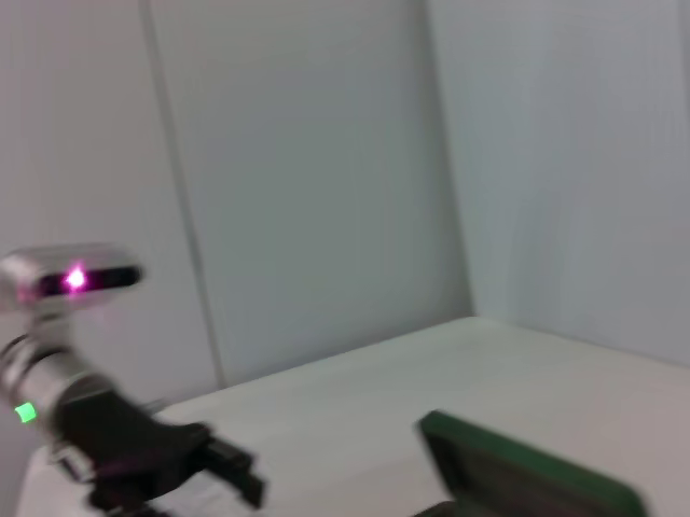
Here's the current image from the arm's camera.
Find the distance between the surface at (212, 189) and the surface at (622, 173). Measure in m.
0.468

Find the distance between the surface at (418, 219) and the surface at (620, 442). Measure in m.
0.480

Find the distance between the surface at (151, 81) and the surface at (222, 145). Measure in m.
0.108

Find the depth of the surface at (525, 390). Measure in m.
0.665

If I'm looking through this camera, how far away is the surface at (212, 189) (m)?
0.811

Is the surface at (622, 173) less than 0.9 metres out from the lens?
Yep.

From the viewpoint of this shot, is the surface at (620, 442) under 0.84 metres away?
Yep.

From the camera's viewpoint, is the surface at (418, 219) closer in than the surface at (222, 145)?
Nope.

